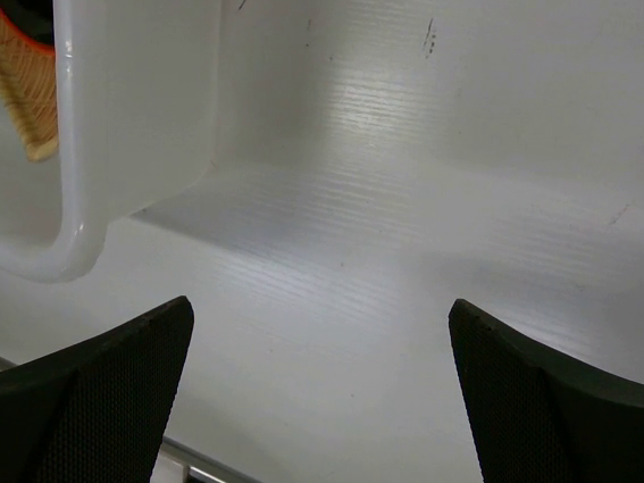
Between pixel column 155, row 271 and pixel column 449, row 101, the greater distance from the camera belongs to pixel column 155, row 271.
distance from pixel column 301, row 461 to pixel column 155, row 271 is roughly 18.6 centimetres
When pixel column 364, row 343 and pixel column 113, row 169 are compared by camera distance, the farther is pixel column 364, row 343.
